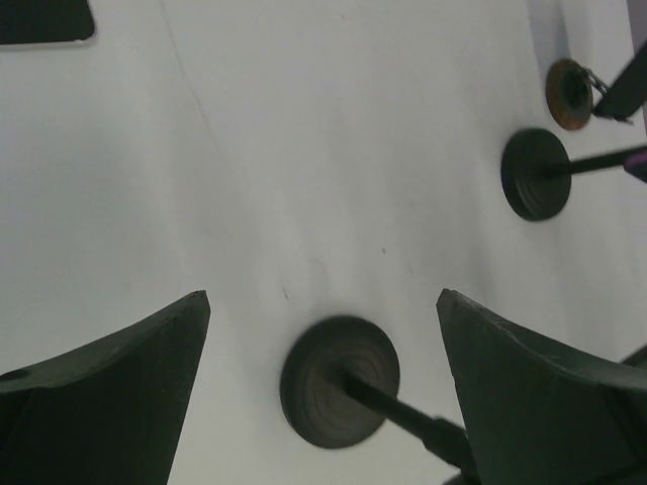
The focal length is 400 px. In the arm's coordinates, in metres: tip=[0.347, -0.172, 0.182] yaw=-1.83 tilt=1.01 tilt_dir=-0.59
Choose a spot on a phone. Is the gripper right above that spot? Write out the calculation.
Phone: at (30, 22)
Spot straight below the gripper: (223, 280)
Error right in the picture ≈ -0.123 m
Error up in the picture ≈ 0.165 m
Picture right, in the arm's axes = (cos(yaw), sin(yaw)) = (cos(-1.83), sin(-1.83)) = (-0.256, -0.967)
Picture up, in the arm's axes = (-sin(yaw), cos(yaw)) = (0.967, -0.256)
Move = error right × picture right + error up × picture up = -0.123 × (-0.256, -0.967) + 0.165 × (0.967, -0.256) = (0.191, 0.077) m
Target = tip + move = (0.347, -0.172) + (0.191, 0.077) = (0.538, -0.095) m
Distance to move = √(0.191² + 0.077²) = 0.206 m
Lined up (within 0.02 m)? 0.206 ≥ 0.02, so no
